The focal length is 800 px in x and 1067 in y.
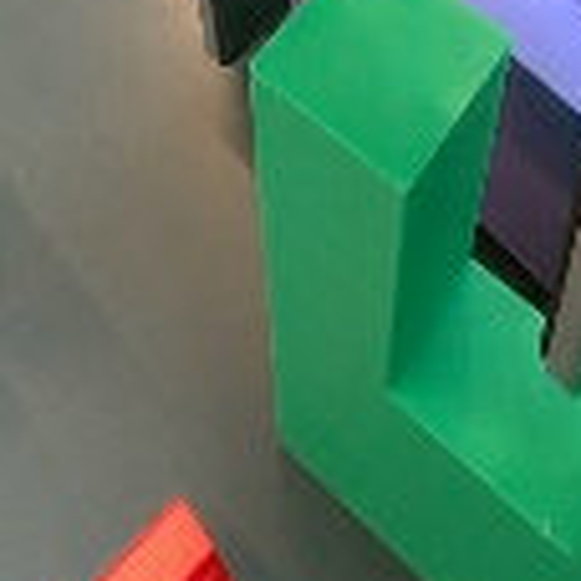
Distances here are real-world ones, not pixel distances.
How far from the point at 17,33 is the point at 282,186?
0.559 feet

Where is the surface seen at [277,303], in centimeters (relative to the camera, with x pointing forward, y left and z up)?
(16.4, 0.2, -0.2)

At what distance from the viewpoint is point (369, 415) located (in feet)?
0.527

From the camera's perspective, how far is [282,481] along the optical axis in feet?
0.660

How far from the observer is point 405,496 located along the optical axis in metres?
0.169

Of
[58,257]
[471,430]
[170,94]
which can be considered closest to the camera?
[471,430]

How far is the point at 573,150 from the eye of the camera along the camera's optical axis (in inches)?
7.24

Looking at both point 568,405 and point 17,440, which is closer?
point 568,405

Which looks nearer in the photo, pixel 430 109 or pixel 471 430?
pixel 430 109

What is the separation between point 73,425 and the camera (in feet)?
0.692

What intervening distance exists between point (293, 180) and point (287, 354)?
46 mm

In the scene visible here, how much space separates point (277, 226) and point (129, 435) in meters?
0.083

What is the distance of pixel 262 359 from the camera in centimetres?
21.7

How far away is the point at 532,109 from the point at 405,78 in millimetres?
78

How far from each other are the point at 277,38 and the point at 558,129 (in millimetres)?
87

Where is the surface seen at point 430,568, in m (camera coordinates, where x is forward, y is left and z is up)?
(0.181, -0.033, -0.048)

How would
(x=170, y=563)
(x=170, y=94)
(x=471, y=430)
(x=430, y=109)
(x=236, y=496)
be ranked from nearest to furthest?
(x=430, y=109), (x=471, y=430), (x=170, y=563), (x=236, y=496), (x=170, y=94)

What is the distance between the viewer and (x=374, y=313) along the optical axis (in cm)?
13.8

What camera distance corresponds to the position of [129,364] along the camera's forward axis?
0.714 ft

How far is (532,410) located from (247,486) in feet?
0.266

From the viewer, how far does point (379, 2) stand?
5.19 inches

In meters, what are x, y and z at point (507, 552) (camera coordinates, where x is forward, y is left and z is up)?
(0.150, -0.042, -0.038)

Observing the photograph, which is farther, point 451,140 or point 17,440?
point 17,440
